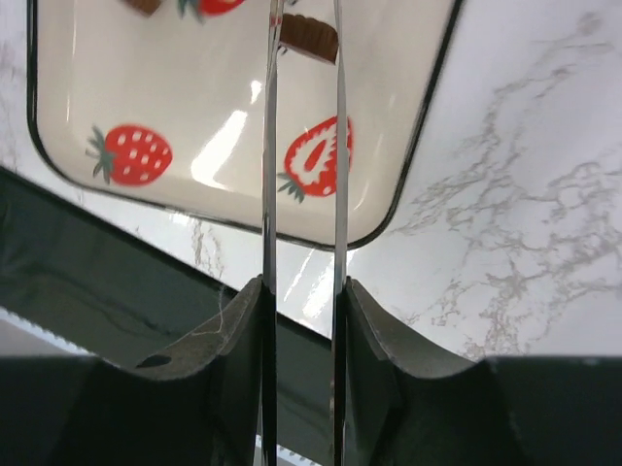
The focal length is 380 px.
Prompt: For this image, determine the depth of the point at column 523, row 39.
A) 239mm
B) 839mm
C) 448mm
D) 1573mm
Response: A) 239mm

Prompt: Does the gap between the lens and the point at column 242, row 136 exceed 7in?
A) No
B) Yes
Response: B) Yes

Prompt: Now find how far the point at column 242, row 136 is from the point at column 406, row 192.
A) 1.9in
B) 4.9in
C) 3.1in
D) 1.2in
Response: B) 4.9in

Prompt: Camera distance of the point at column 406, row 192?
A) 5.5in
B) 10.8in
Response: B) 10.8in

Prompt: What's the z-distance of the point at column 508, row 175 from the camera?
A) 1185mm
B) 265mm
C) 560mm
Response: B) 265mm

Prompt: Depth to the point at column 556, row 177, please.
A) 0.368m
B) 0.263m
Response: B) 0.263m

